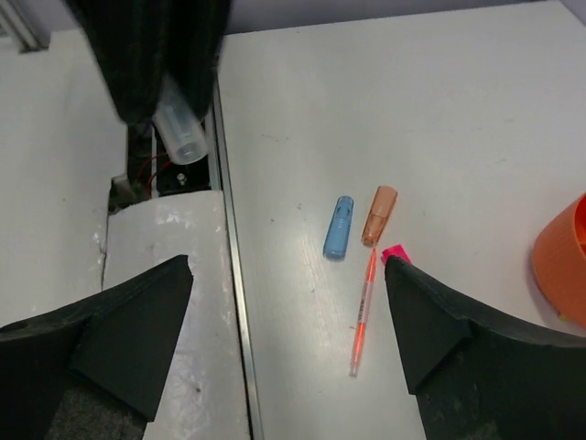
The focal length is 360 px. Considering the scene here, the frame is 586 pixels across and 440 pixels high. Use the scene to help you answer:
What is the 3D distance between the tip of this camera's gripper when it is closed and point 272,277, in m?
0.272

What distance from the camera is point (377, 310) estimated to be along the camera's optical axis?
1.297ft

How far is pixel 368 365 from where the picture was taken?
14.42 inches

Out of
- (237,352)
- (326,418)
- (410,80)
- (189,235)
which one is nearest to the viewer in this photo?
(326,418)

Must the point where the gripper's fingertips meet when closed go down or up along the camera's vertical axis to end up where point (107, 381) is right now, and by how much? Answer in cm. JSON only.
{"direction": "down", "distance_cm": 2.1}

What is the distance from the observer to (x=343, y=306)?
39.8cm

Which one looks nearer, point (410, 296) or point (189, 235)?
point (410, 296)

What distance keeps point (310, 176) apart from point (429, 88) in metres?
0.267

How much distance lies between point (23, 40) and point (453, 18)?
0.779 m

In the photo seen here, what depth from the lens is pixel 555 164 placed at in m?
0.502

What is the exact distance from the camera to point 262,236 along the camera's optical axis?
44.2 cm

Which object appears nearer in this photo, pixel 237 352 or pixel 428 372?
pixel 428 372

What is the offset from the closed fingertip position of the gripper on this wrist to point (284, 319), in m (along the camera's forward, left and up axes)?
(0.242, 0.012, -0.092)

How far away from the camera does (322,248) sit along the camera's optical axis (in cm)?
43.3

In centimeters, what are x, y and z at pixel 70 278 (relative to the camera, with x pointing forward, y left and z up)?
(41.5, 26.9, -7.1)

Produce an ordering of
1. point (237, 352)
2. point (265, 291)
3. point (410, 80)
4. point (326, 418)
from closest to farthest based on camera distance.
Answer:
point (326, 418), point (237, 352), point (265, 291), point (410, 80)

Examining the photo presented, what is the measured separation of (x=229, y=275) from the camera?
1.356ft

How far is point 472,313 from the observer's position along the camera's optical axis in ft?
0.281

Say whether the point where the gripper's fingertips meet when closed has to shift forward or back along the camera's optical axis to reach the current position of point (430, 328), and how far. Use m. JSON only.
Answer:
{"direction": "back", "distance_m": 0.053}

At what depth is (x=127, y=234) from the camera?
44.1cm

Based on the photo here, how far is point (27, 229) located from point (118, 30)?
468 mm

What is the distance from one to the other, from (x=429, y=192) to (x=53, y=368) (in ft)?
1.534

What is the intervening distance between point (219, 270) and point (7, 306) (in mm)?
237

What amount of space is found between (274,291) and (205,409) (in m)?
0.135

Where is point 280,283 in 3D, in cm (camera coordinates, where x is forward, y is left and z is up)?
(41.1, 2.3, -7.6)

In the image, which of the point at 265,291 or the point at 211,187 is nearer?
the point at 265,291

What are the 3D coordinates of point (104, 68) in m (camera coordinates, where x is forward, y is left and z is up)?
(0.097, 0.054, 0.041)
